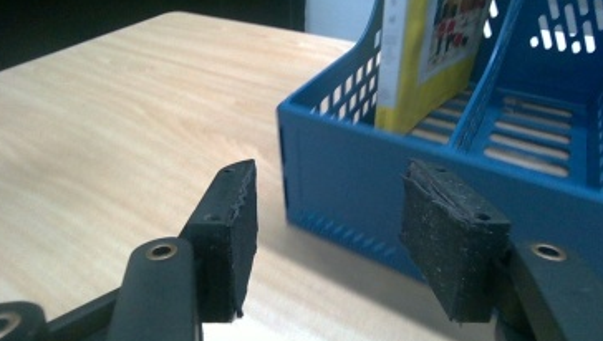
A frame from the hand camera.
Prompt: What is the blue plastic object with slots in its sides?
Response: A divided storage basket

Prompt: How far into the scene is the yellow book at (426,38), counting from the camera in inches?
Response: Approximately 10.4 in.

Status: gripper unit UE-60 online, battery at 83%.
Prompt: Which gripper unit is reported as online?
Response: The gripper unit reported as online is UE-60.

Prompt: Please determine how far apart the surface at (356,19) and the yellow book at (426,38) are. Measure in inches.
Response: Approximately 67.0 in.

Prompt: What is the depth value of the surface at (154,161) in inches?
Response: Approximately 11.7 in.

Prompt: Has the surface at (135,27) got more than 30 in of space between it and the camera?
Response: No.

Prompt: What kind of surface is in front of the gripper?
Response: It is a light wood-grain tabletop.

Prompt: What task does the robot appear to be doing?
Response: It seems to be picking up or putting away a book in an organizer.

